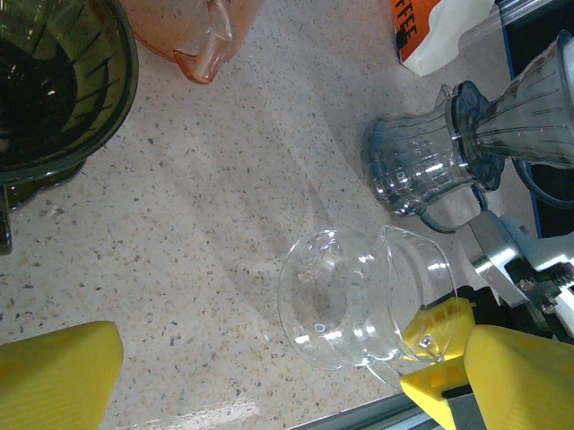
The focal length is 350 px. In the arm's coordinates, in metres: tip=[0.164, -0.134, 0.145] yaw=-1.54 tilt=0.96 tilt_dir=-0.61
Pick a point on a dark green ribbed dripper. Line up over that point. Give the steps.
Dark green ribbed dripper: pixel (49, 85)
Going straight down, the gripper lands at: (134, 320)
Gap right in the picture ≈ -0.060 m
Gap up in the picture ≈ 0.104 m
Picture right, in the arm's axes = (cos(yaw), sin(yaw)) = (cos(-1.54), sin(-1.54)) = (0.031, -1.000)
Picture up, in the arm's axes = (-sin(yaw), cos(yaw)) = (1.000, 0.031)
Move = gap right × picture right + gap up × picture up = -0.060 × (0.031, -1.000) + 0.104 × (1.000, 0.031) = (0.102, 0.063) m
Goal = tip + move = (0.164, -0.134) + (0.102, 0.063) = (0.266, -0.071) m
Distance to move = √(0.102² + 0.063²) = 0.120 m
Lined up already (within 0.02 m)? 0.120 ≥ 0.02, so no
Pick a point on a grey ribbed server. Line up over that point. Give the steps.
Grey ribbed server: pixel (417, 161)
Going straight down, the gripper lands at: (134, 320)
Gap right in the picture ≈ 0.205 m
Gap up in the picture ≈ 0.131 m
Picture right, in the arm's axes = (cos(yaw), sin(yaw)) = (cos(-1.54), sin(-1.54)) = (0.031, -1.000)
Picture up, in the arm's axes = (-sin(yaw), cos(yaw)) = (1.000, 0.031)
Move = gap right × picture right + gap up × picture up = 0.205 × (0.031, -1.000) + 0.131 × (1.000, 0.031) = (0.137, -0.201) m
Goal = tip + move = (0.164, -0.134) + (0.137, -0.201) = (0.301, -0.335) m
Distance to move = √(0.137² + (-0.201)²) = 0.243 m
Lined up already (within 0.02 m)? 0.243 ≥ 0.02, so no
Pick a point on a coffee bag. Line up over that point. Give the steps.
Coffee bag: pixel (430, 36)
Going straight down, the gripper lands at: (134, 320)
Gap right in the picture ≈ 0.284 m
Gap up in the picture ≈ 0.315 m
Picture right, in the arm's axes = (cos(yaw), sin(yaw)) = (cos(-1.54), sin(-1.54)) = (0.031, -1.000)
Picture up, in the arm's axes = (-sin(yaw), cos(yaw)) = (1.000, 0.031)
Move = gap right × picture right + gap up × picture up = 0.284 × (0.031, -1.000) + 0.315 × (1.000, 0.031) = (0.324, -0.274) m
Goal = tip + move = (0.164, -0.134) + (0.324, -0.274) = (0.488, -0.408) m
Distance to move = √(0.324² + (-0.274)²) = 0.424 m
Lined up already (within 0.02 m)? 0.424 ≥ 0.02, so no
